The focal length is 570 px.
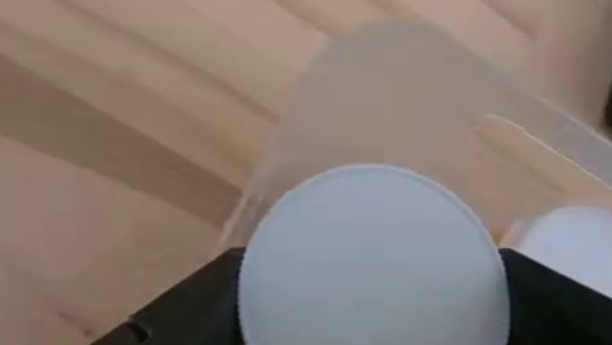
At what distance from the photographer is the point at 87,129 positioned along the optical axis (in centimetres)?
17.6

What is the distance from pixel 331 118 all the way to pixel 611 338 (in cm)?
13.5

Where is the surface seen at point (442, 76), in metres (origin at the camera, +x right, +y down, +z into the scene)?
(0.050, -0.035, 0.209)

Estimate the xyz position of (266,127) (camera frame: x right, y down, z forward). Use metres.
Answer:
(-0.013, -0.015, 0.190)

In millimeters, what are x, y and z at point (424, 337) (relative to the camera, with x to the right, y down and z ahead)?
(18, 25, 87)

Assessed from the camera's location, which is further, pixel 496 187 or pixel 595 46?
pixel 595 46

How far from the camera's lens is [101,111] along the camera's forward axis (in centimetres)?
17.8

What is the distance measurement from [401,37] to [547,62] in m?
0.062

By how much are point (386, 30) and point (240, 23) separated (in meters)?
0.053

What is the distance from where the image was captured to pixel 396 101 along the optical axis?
203 millimetres

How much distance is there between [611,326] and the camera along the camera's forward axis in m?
0.073

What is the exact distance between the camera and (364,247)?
0.297 feet

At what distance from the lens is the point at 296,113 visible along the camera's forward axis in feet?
0.633

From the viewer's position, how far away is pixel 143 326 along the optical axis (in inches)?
2.93

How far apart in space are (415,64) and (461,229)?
4.98 inches

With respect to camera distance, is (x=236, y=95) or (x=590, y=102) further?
(x=590, y=102)

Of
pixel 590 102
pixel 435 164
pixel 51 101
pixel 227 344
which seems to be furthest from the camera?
pixel 590 102

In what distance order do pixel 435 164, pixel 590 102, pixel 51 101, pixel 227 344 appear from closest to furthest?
pixel 227 344 < pixel 51 101 < pixel 435 164 < pixel 590 102

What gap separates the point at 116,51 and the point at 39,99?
2.7 cm

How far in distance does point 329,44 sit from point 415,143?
46 millimetres

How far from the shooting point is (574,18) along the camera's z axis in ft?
0.752

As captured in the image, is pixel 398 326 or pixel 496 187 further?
pixel 496 187

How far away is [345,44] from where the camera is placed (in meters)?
0.202
